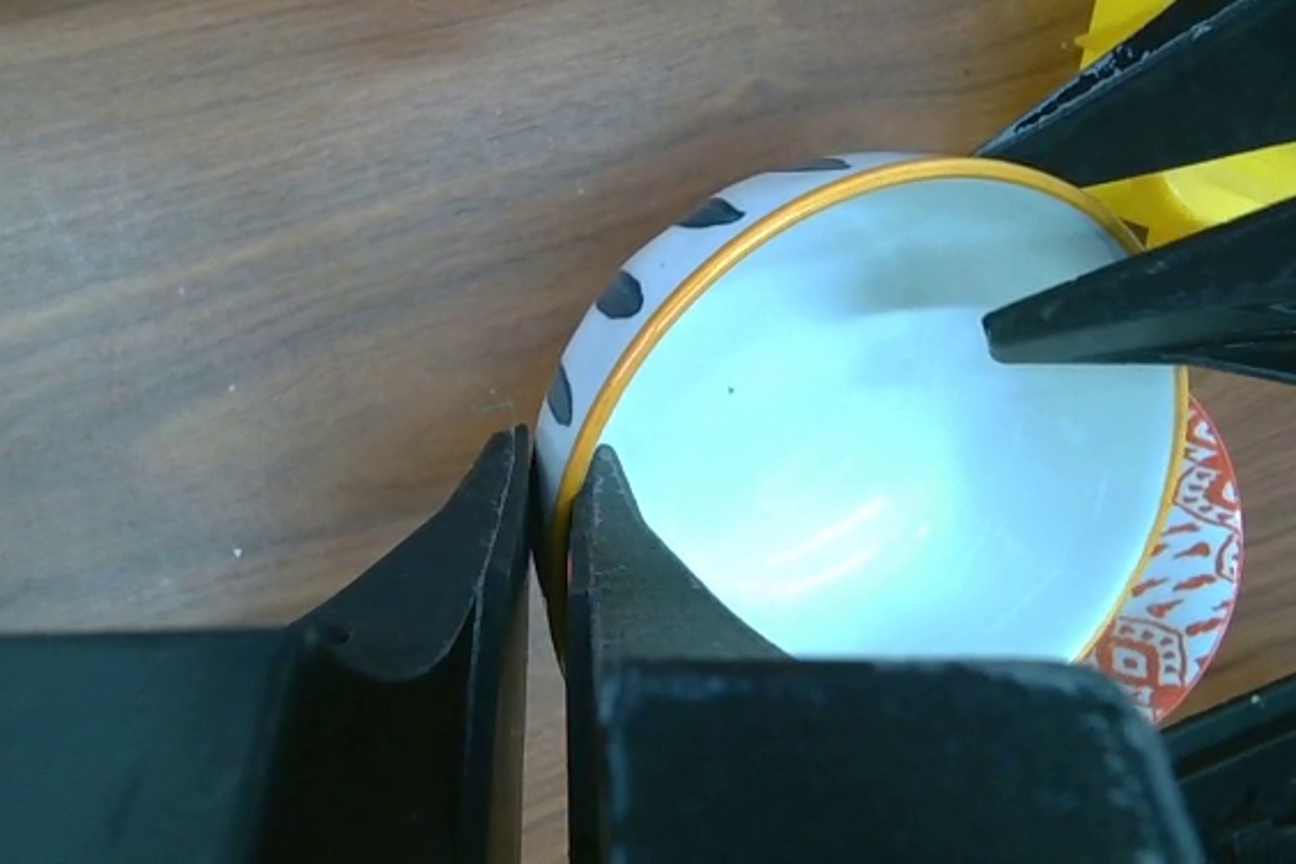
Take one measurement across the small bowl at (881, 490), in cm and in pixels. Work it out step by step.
True span ≈ 10.5 cm
Opposite edges: (546, 402), (1187, 408)
Span in pixels = √((1187 − 546)² + (408 − 402)²) = 641 px
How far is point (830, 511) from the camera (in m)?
0.17
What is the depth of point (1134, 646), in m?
0.27
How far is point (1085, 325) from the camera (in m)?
0.13
